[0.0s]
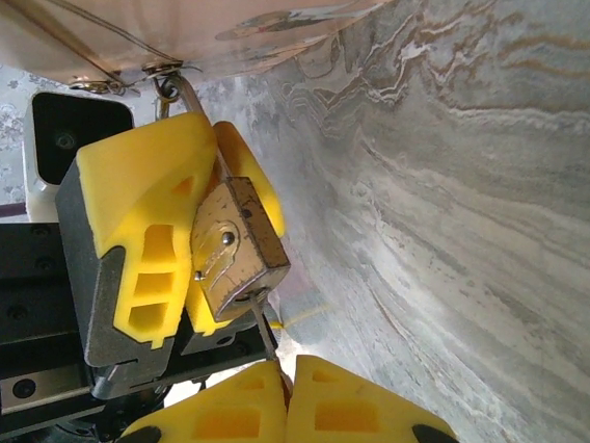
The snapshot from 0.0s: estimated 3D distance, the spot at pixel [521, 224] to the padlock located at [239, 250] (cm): 5.8
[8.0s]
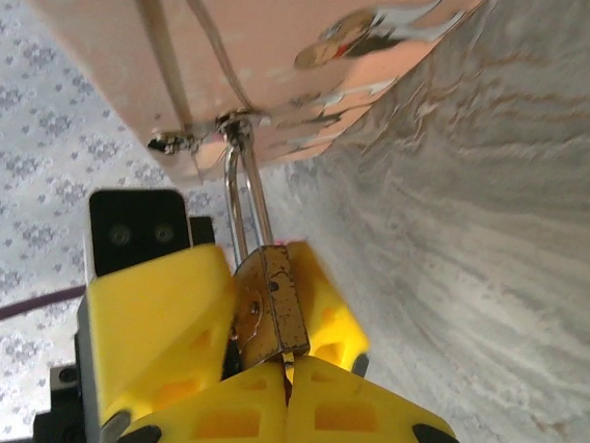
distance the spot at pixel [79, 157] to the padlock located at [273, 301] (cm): 68.2
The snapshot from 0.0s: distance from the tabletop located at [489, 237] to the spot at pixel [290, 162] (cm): 15.2
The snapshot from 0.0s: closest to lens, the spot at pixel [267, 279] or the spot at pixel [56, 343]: spot at pixel [267, 279]
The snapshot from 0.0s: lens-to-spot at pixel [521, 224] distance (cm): 7.4
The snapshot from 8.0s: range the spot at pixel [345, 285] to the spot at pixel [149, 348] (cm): 18.7
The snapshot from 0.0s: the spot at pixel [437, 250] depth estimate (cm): 10.3
